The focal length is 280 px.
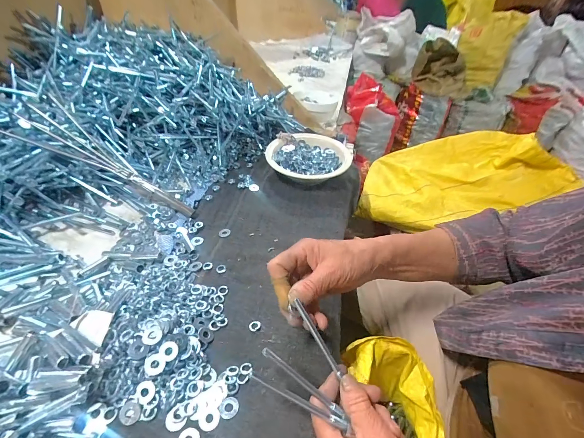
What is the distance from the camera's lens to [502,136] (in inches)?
30.50

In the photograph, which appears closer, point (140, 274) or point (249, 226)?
point (140, 274)

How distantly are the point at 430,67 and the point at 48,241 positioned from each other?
5.656 feet

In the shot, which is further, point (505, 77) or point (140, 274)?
point (505, 77)

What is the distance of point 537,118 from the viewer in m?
1.462

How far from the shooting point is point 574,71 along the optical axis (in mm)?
1613

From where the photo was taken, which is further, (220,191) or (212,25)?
(212,25)

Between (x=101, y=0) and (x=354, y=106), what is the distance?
2.687 feet

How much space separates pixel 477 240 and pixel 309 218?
252 mm

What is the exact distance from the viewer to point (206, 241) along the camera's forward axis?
0.433 metres

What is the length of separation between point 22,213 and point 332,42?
1681mm

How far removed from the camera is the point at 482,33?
5.259 feet

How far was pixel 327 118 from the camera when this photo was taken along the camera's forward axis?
789mm

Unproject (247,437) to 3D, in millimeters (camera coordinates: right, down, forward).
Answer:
(-40, 201, 249)

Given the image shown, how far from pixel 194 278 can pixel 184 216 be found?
0.430 ft

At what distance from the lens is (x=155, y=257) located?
15.36 inches

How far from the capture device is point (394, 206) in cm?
72.3

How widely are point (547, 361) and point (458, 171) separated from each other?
2.191ft

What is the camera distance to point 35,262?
36.7 cm

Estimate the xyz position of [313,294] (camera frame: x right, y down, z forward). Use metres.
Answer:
(0.021, 0.076, 0.276)

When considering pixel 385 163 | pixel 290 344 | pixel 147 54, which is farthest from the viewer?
pixel 385 163

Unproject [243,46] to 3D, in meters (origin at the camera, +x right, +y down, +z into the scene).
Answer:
(-0.114, -0.403, 0.656)

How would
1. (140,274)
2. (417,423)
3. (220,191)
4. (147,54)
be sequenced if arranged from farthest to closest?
(147,54) → (220,191) → (417,423) → (140,274)
